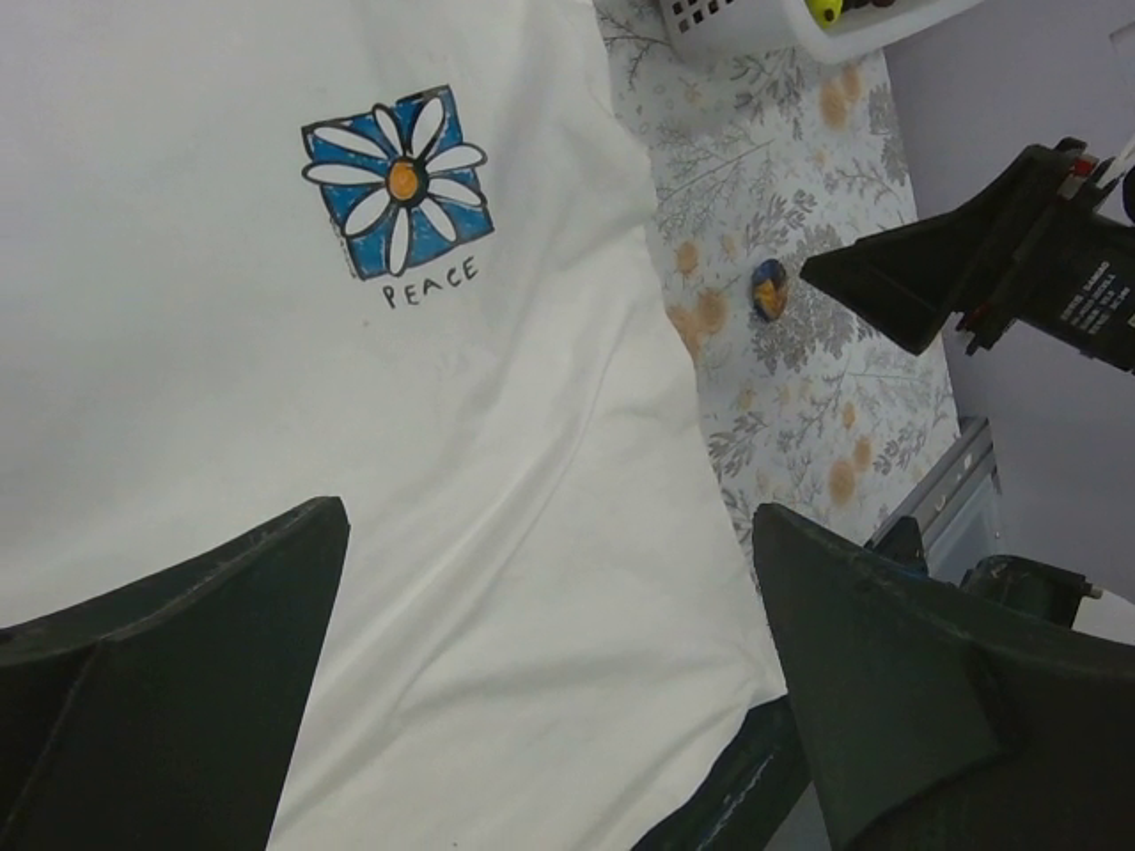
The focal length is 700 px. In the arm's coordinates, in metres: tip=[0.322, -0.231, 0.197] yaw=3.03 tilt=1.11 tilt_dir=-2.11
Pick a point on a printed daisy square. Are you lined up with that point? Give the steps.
Printed daisy square: pixel (392, 169)
Going straight down, the gripper lands at: (279, 499)
Offset right in the image ≈ 0.042 m
Offset up in the image ≈ 0.147 m
Image right, in the arm's axes = (cos(yaw), sin(yaw)) = (cos(3.03), sin(3.03)) = (-0.994, 0.111)
Image up, in the arm's axes = (-sin(yaw), cos(yaw)) = (-0.111, -0.994)
Move = offset right × image right + offset up × image up = 0.042 × (-0.994, 0.111) + 0.147 × (-0.111, -0.994) = (-0.058, -0.141) m
New position = tip + move = (0.322, -0.231) + (-0.058, -0.141) = (0.264, -0.372) m
Length of the move = √((-0.058)² + (-0.141)²) = 0.152 m
Lined up (within 0.02 m)? 0.152 ≥ 0.02, so no
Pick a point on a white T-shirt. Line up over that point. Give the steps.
White T-shirt: pixel (325, 252)
Going straight down, the gripper lands at: (279, 499)
Offset right in the image ≈ 0.015 m
Offset up in the image ≈ 0.103 m
Image right, in the arm's axes = (cos(yaw), sin(yaw)) = (cos(3.03), sin(3.03)) = (-0.994, 0.111)
Image up, in the arm's axes = (-sin(yaw), cos(yaw)) = (-0.111, -0.994)
Move = offset right × image right + offset up × image up = 0.015 × (-0.994, 0.111) + 0.103 × (-0.111, -0.994) = (-0.026, -0.101) m
New position = tip + move = (0.322, -0.231) + (-0.026, -0.101) = (0.296, -0.332) m
Length of the move = √((-0.026)² + (-0.101)²) = 0.104 m
Lined up before moving (within 0.02 m)? 0.104 ≥ 0.02, so no
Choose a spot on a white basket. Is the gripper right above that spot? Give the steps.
White basket: pixel (706, 27)
Going straight down, the gripper lands at: (279, 499)
Offset right in the image ≈ 0.214 m
Offset up in the image ≈ 0.269 m
Image right, in the arm's axes = (cos(yaw), sin(yaw)) = (cos(3.03), sin(3.03)) = (-0.994, 0.111)
Image up, in the arm's axes = (-sin(yaw), cos(yaw)) = (-0.111, -0.994)
Move = offset right × image right + offset up × image up = 0.214 × (-0.994, 0.111) + 0.269 × (-0.111, -0.994) = (-0.243, -0.244) m
New position = tip + move = (0.322, -0.231) + (-0.243, -0.244) = (0.079, -0.475) m
Length of the move = √((-0.243)² + (-0.244)²) = 0.344 m
Lined up (within 0.02 m)? 0.344 ≥ 0.02, so no
